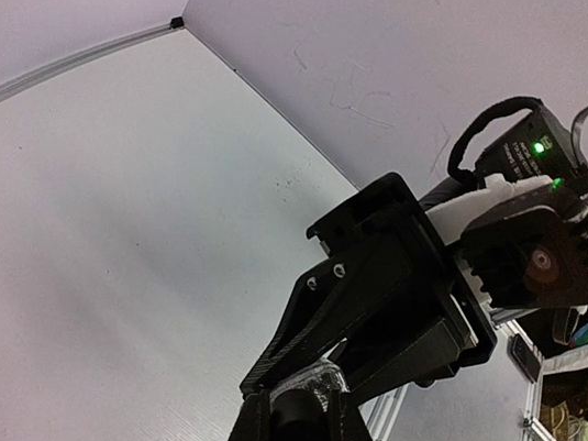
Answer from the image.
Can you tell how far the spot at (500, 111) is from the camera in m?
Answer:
0.193
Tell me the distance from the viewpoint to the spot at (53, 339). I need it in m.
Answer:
0.358
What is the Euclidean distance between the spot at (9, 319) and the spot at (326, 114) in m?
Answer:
0.663
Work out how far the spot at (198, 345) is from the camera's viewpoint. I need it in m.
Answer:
0.452
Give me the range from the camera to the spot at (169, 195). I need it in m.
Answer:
0.537
